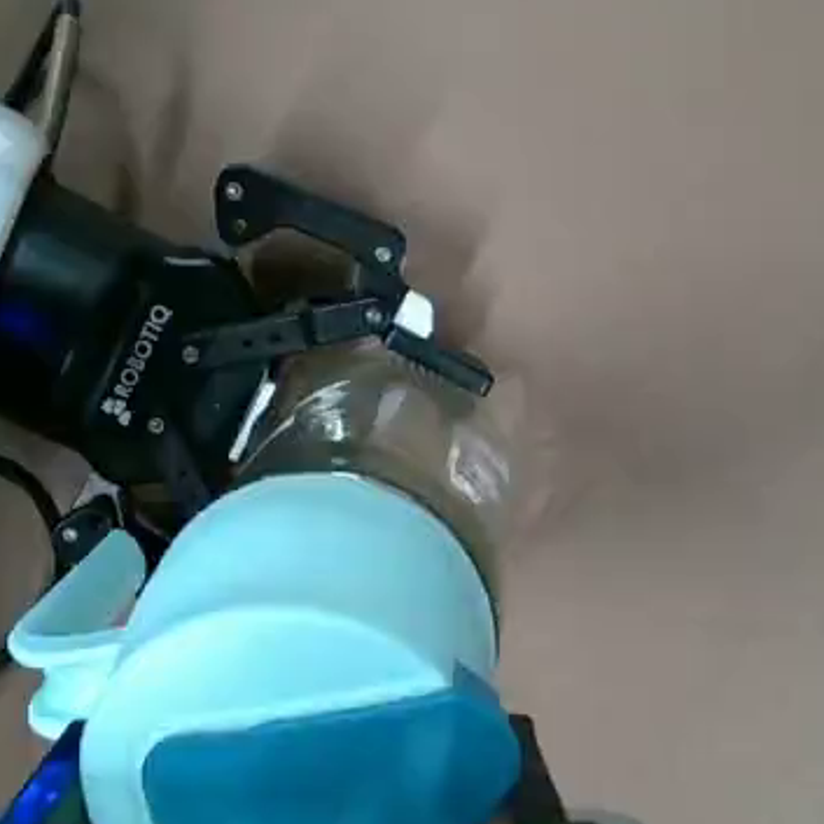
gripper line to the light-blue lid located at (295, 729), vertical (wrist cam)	Up 1.8cm.
